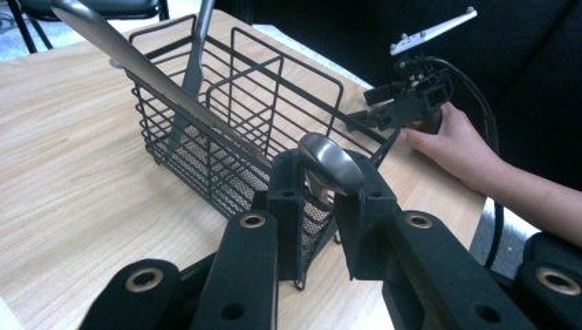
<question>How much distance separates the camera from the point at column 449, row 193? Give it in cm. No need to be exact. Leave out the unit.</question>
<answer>37</answer>
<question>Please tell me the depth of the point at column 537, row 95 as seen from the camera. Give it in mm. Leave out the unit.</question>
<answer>955</answer>
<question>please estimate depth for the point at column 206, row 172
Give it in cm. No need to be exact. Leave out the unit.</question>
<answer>32</answer>
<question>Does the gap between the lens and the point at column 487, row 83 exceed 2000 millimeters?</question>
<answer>Nope.</answer>
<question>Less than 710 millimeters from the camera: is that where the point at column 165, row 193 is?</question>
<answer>Yep.</answer>
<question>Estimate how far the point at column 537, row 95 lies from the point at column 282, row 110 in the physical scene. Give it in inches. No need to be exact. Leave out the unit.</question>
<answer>38</answer>
